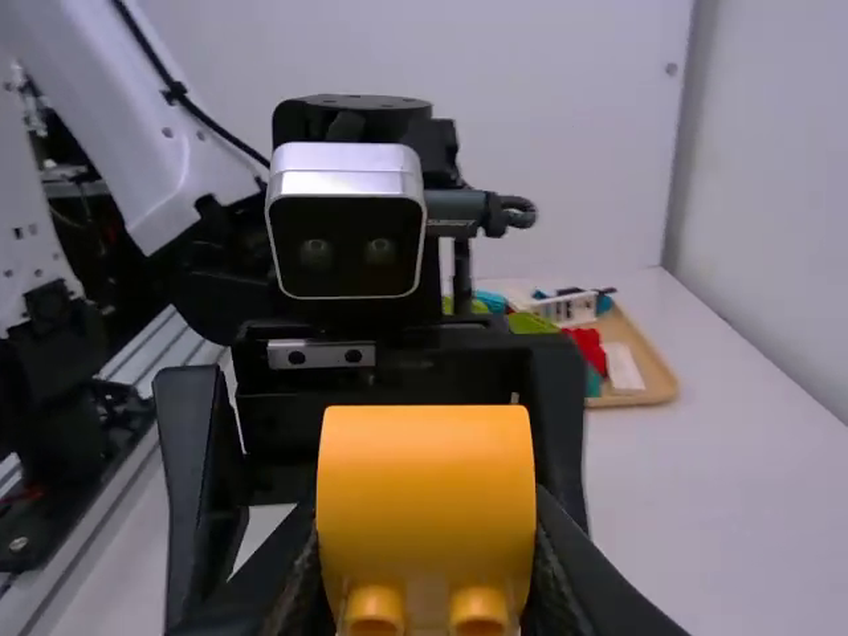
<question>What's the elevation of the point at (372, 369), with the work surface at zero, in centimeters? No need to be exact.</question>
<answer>24 centimeters</answer>
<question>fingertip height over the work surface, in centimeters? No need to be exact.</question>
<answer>26 centimeters</answer>
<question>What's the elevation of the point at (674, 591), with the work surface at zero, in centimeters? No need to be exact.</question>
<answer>0 centimeters</answer>
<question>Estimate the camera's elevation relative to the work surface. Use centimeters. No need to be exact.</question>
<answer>33 centimeters</answer>
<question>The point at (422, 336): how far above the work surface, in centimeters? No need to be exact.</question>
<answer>25 centimeters</answer>
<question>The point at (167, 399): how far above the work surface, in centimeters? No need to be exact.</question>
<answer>25 centimeters</answer>
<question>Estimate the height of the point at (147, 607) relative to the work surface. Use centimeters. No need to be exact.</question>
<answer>0 centimeters</answer>
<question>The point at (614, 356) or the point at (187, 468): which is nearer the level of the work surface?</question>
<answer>the point at (614, 356)</answer>
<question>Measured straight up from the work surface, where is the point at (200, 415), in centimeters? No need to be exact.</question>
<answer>25 centimeters</answer>
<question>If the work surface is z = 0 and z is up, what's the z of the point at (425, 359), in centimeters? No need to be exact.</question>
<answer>24 centimeters</answer>
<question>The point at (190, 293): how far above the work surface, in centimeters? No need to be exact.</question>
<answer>24 centimeters</answer>
